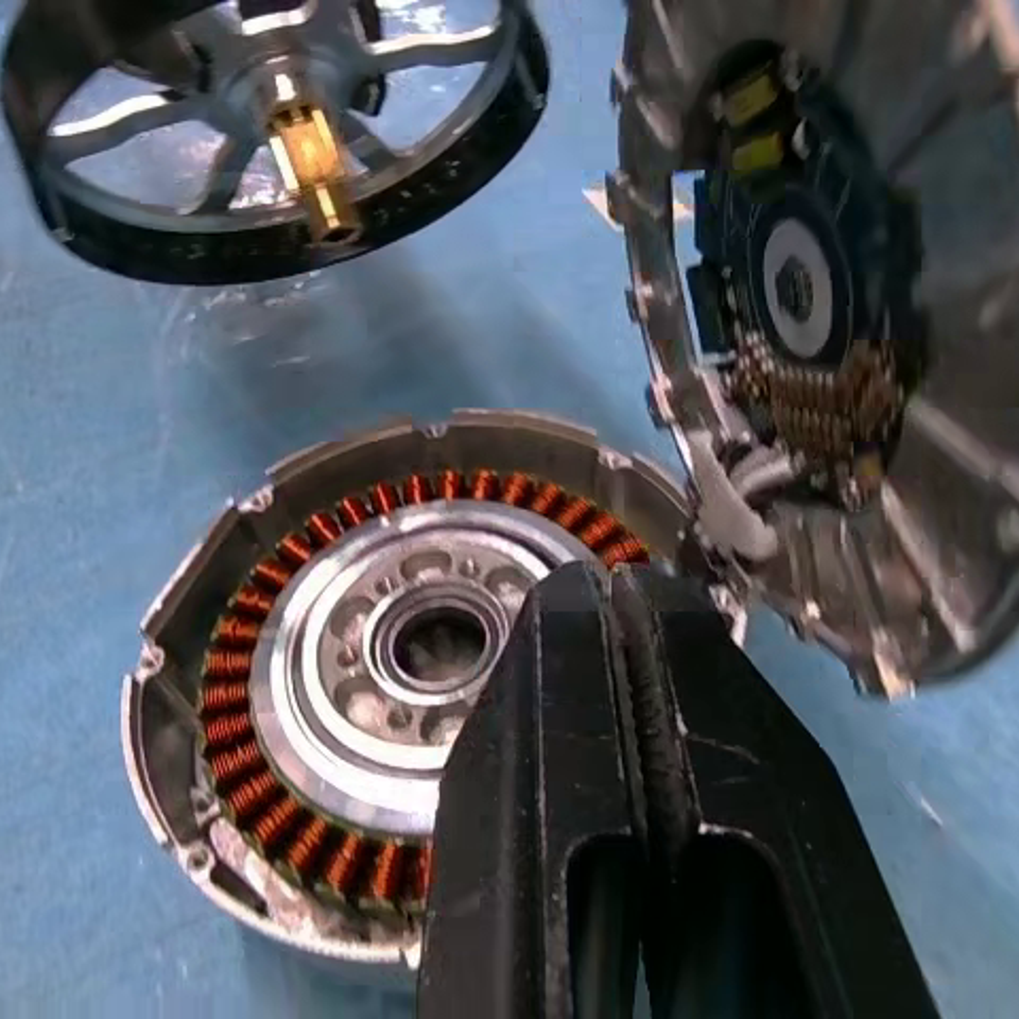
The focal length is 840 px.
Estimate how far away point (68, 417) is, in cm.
21.9
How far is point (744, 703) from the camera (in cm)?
7.1
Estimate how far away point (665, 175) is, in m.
0.119
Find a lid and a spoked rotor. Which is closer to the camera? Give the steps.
Lid: at (884, 355), depth ≈ 8.3 cm
Spoked rotor: at (281, 75), depth ≈ 13.4 cm
Depths: 8.3 < 13.4
Answer: lid
